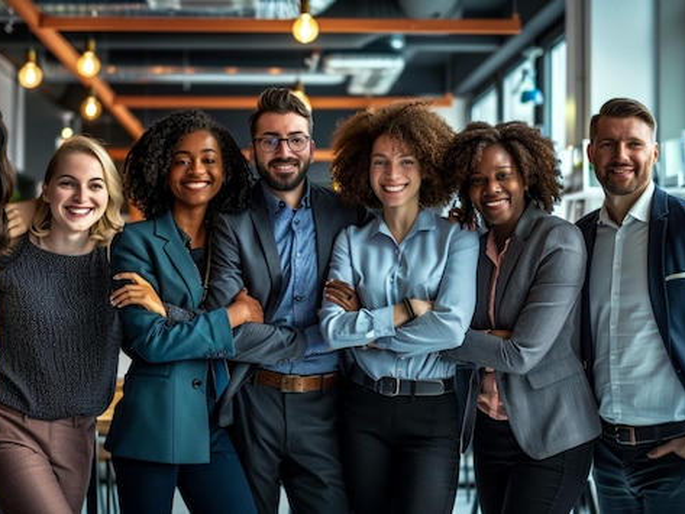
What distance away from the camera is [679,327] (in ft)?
9.21

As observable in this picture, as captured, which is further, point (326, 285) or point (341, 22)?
point (341, 22)

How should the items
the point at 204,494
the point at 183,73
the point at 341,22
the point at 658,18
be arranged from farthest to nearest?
the point at 183,73 → the point at 341,22 → the point at 658,18 → the point at 204,494

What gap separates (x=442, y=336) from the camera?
279 cm

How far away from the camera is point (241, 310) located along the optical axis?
286 cm

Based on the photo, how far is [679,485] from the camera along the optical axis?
2808mm

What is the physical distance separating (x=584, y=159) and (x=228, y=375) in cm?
370

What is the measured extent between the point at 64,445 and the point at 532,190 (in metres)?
1.72

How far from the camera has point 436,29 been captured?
28.4 ft

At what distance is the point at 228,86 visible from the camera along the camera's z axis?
14.3 metres

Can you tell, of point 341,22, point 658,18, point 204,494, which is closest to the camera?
point 204,494

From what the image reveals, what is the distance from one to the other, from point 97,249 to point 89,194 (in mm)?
195

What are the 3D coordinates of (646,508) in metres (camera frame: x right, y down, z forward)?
(0.94, 0.78, 2.88)

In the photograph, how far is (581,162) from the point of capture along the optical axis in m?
6.09

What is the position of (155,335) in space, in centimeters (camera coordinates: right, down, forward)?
(-55, 23, 270)

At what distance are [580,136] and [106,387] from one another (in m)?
5.02

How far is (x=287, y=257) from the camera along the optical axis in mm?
3087

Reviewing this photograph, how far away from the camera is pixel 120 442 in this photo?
2761 mm

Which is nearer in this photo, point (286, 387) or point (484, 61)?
point (286, 387)

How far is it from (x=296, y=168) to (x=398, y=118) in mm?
385

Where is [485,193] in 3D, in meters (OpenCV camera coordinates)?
(0.47, -0.21, 3.01)

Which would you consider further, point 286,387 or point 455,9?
point 455,9

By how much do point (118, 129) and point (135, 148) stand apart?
14.2 m
